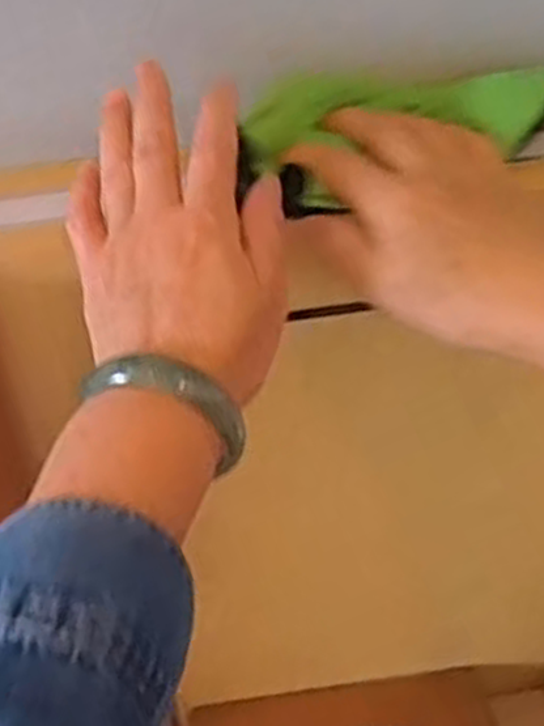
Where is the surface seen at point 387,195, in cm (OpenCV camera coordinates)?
(4.9, -7.2, 43.2)

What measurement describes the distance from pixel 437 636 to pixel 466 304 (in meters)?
0.472

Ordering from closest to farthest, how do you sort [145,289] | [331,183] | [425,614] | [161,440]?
[161,440] < [145,289] < [331,183] < [425,614]

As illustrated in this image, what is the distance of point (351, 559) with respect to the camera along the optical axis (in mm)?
730

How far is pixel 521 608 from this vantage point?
78.0 cm

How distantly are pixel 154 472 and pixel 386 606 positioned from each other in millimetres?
459

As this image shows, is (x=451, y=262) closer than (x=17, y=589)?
No

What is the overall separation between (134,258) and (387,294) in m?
0.105

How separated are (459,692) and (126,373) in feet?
1.816

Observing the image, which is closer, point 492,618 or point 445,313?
point 445,313

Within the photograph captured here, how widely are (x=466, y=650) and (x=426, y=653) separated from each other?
0.106 feet

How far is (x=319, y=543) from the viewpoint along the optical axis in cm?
71.1

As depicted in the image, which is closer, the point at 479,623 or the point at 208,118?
the point at 208,118

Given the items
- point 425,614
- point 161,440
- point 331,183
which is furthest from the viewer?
point 425,614

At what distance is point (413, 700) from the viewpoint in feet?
2.722

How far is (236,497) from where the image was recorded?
2.225ft

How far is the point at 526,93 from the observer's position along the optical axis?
490 millimetres

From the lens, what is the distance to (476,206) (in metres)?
0.421

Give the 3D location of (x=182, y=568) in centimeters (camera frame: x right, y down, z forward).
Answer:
(-3.1, 7.1, 34.4)

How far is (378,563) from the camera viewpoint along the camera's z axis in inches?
28.72

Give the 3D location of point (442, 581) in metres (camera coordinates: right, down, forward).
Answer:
(0.126, 0.162, 0.751)

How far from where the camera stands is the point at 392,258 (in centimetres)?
41.4

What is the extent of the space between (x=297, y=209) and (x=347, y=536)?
32.1cm
